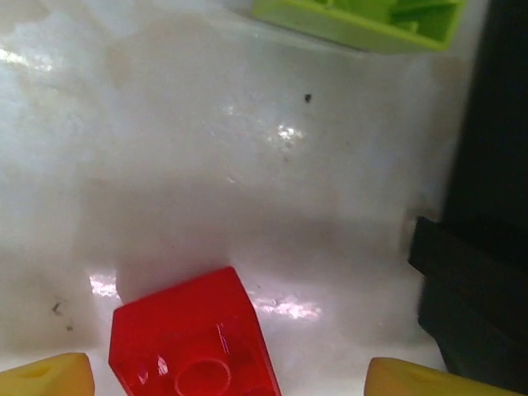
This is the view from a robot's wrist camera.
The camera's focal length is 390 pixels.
Question: A curtain is raised over the photo from its bottom edge. Which of the green lego located at (405, 20) or the red lego located at (189, 359) gets covered first? Format: JSON
Answer: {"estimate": "the red lego"}

Question: To make the green lego located at (405, 20) bump the red lego located at (189, 359) by a sideways shove, should the shove go leftward or rightward, as the camera sees it? Format: JSON
Answer: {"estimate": "leftward"}

Question: Which direction of camera yaw, right or left, would bring the green lego located at (405, 20) closer to the middle of the image? Format: JSON
Answer: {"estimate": "right"}

